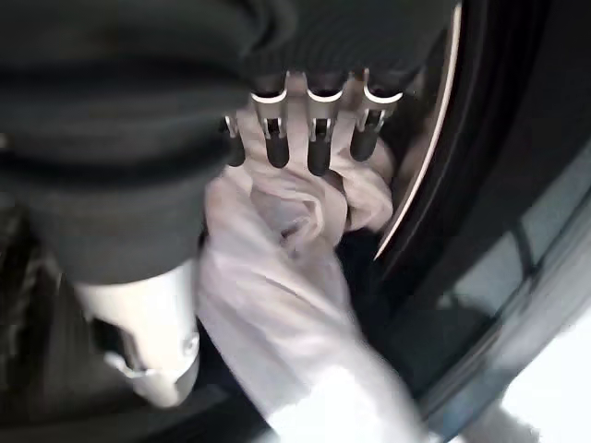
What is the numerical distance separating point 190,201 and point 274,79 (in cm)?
6.2

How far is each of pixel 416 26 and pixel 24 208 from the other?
0.298 ft

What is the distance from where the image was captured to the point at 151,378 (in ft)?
0.35

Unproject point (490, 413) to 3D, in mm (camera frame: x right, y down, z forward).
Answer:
(131, 112, 182)

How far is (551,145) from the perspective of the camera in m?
0.14

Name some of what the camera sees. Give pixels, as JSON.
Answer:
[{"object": "pale cloth", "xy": [287, 305]}]

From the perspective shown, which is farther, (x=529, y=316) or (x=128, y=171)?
(x=529, y=316)

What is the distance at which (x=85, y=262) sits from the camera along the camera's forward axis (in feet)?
0.23

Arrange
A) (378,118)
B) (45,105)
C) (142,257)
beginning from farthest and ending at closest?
1. (378,118)
2. (142,257)
3. (45,105)

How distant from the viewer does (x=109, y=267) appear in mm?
73

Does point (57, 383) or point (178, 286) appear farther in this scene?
point (57, 383)

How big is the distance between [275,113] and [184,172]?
0.246ft

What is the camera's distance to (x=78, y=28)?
0.04m

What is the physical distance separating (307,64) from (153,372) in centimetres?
11.0

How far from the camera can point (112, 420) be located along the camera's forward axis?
0.16 metres

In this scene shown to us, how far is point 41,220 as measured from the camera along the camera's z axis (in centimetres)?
6.2

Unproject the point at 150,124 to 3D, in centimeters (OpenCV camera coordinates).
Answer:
(-2.3, -2.0, 5.2)

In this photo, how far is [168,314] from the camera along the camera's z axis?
92 millimetres
